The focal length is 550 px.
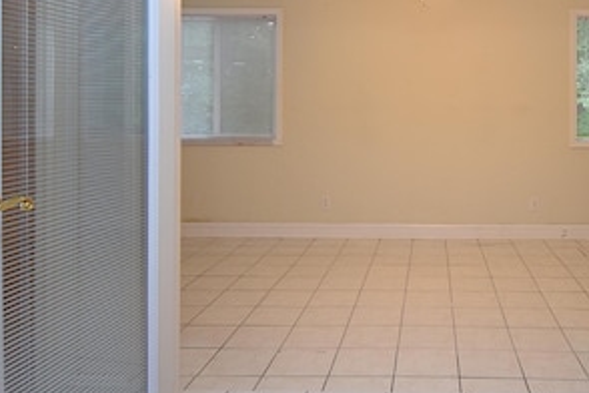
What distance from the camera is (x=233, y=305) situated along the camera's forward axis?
3.45m

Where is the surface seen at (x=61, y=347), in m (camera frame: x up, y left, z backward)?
(-0.32, 0.50, -1.49)

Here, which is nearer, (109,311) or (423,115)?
(109,311)

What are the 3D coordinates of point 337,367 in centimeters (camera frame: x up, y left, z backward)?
(-70, -21, -247)

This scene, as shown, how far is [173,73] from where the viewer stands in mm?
1729

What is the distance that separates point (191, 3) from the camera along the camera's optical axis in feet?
16.3

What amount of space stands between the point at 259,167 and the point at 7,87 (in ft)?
12.6

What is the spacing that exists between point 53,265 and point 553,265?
342cm

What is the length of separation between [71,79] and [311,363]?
62.5 inches

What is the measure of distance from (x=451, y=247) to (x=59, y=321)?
11.5 ft

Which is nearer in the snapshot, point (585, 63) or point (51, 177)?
point (51, 177)

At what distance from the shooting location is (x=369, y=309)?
3.20 metres

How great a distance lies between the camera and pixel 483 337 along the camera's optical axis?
105 inches

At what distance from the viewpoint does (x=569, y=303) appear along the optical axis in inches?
121

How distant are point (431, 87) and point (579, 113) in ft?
4.38

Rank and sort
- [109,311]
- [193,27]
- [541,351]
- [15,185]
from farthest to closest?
[193,27]
[541,351]
[109,311]
[15,185]

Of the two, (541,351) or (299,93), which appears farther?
(299,93)

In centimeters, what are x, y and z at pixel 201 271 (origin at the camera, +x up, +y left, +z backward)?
(-49, 59, -423)

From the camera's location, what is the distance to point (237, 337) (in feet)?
9.60

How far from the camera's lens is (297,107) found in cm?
491

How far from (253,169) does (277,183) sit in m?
0.25

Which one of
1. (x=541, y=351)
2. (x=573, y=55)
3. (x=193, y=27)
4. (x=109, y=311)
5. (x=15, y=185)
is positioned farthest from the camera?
(x=193, y=27)

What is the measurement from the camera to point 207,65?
5120 mm
